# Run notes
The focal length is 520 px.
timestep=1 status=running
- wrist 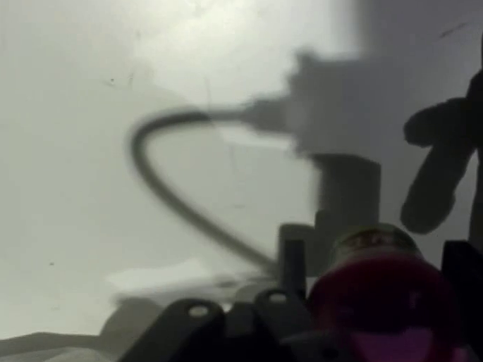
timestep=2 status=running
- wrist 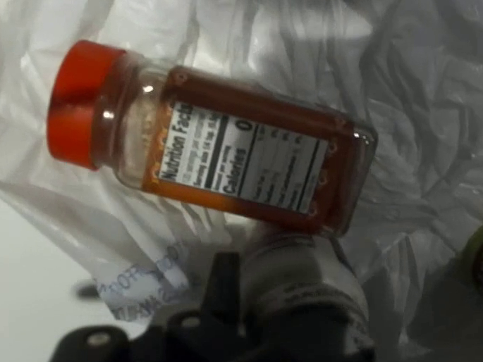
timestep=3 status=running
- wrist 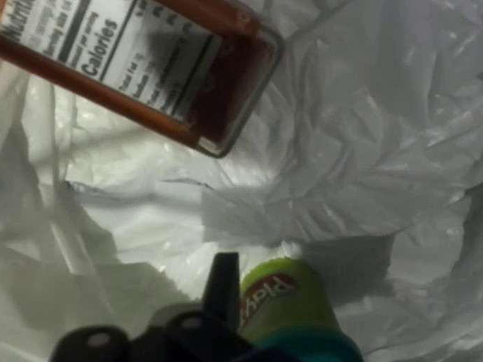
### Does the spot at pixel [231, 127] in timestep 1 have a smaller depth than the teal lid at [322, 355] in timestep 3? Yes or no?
no

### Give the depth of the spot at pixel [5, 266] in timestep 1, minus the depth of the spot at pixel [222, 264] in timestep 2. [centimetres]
10.3 centimeters

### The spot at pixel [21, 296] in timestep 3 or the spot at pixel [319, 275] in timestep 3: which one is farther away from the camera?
the spot at pixel [319, 275] in timestep 3

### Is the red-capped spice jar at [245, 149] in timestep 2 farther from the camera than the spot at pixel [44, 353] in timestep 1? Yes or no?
no

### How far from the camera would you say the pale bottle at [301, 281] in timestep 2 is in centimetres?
approximately 15.6 centimeters

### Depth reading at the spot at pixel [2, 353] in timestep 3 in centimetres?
approximately 16.7 centimeters

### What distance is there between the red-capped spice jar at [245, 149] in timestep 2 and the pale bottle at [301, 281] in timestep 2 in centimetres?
approximately 4.7 centimeters

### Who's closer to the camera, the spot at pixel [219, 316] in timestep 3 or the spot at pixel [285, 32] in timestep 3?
the spot at pixel [219, 316] in timestep 3

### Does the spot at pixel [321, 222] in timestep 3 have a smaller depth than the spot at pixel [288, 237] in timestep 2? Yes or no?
no

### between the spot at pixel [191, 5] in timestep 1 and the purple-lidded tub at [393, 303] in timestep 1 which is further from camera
the spot at pixel [191, 5] in timestep 1

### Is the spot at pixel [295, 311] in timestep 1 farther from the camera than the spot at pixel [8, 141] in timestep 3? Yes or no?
no

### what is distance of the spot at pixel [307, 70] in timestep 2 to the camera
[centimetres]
approximately 20.5 centimeters

